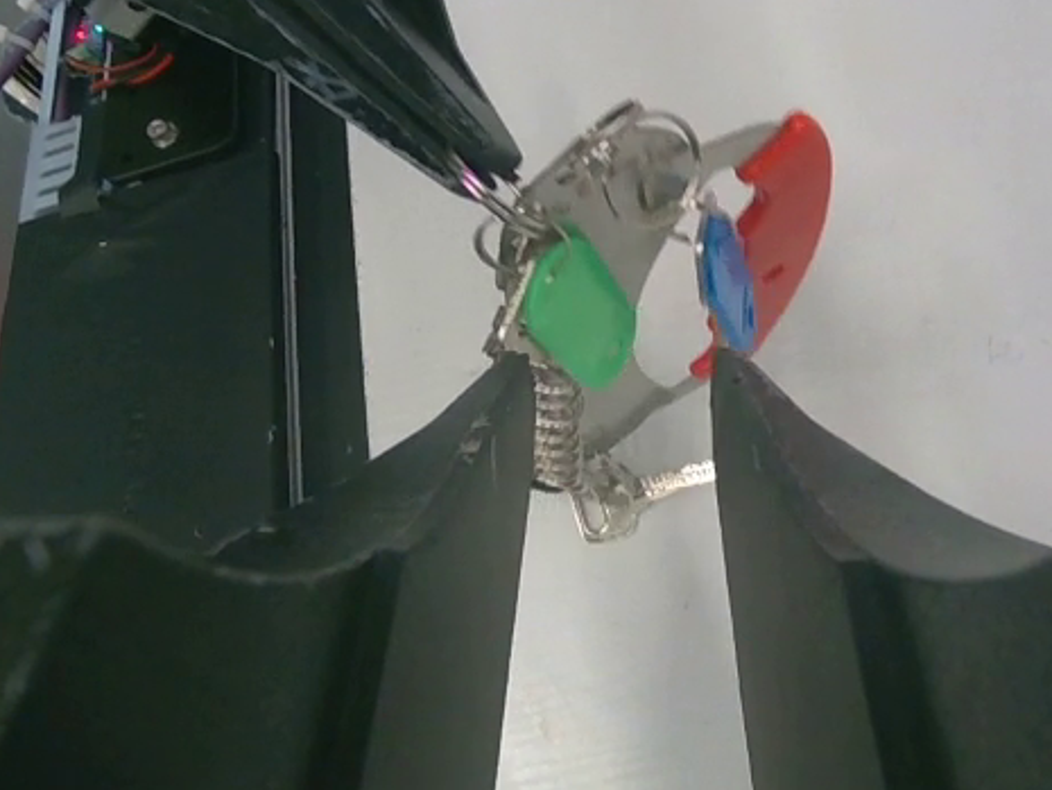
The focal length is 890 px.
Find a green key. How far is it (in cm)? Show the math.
Location: (578, 315)
Endpoints: (545, 350), (614, 282)
Span in the image = √((614 − 545)² + (350 − 282)²) = 97 px
Physical span ≈ 1.9 cm
Depth = focal length × physical span ÷ span in the image = 890 × 1.9 ÷ 97 = 17.4 cm
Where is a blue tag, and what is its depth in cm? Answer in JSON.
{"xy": [713, 254], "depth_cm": 18.5}
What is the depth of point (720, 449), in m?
0.140
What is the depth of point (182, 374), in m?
0.357
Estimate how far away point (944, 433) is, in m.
0.293
